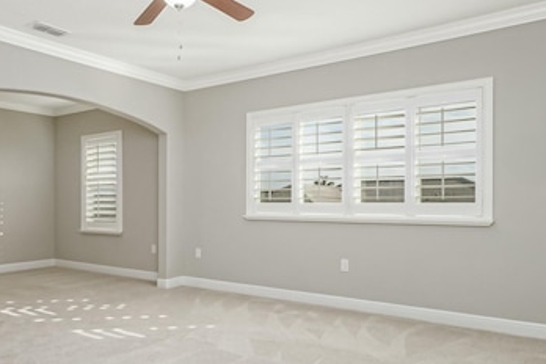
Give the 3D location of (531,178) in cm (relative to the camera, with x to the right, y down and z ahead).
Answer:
(206, -2, 444)

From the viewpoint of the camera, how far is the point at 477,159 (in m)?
4.67

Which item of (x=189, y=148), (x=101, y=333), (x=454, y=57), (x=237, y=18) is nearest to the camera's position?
(x=237, y=18)

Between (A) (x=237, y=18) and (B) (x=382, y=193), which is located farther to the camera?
(B) (x=382, y=193)

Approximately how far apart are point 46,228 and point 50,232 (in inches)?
4.8

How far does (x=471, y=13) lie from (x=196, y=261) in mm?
4021

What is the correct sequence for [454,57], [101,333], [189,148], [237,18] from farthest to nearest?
1. [189,148]
2. [454,57]
3. [101,333]
4. [237,18]

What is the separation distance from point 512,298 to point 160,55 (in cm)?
403

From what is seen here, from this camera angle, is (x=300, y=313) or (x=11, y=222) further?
(x=11, y=222)

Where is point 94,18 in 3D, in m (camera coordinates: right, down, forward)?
(-1.53, -1.40, 4.13)

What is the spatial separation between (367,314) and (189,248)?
2.49m

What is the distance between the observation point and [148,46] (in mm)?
4954

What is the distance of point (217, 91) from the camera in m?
6.25

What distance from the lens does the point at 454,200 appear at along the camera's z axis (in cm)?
480

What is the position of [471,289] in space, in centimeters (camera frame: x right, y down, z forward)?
(171, 95, 468)

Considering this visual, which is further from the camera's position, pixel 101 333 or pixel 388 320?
pixel 388 320

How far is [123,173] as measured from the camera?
281 inches

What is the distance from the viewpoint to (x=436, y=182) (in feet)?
16.0

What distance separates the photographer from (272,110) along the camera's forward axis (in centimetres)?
582

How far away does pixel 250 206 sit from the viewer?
5937 mm

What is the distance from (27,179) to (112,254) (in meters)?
1.94

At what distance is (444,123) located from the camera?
4.84m

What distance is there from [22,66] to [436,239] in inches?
165
